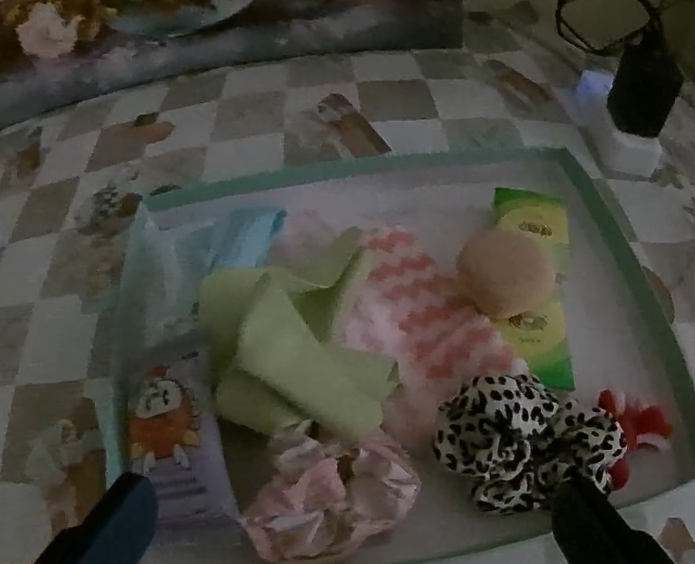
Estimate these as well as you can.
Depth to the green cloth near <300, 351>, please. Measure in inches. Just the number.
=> 7.1
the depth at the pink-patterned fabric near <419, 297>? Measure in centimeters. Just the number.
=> 25.2
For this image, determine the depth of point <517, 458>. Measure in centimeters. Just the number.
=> 17.9
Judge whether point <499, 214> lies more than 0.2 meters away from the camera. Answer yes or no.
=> Yes.
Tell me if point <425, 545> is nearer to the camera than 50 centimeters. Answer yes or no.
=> Yes.
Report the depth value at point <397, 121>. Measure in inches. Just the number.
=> 14.2
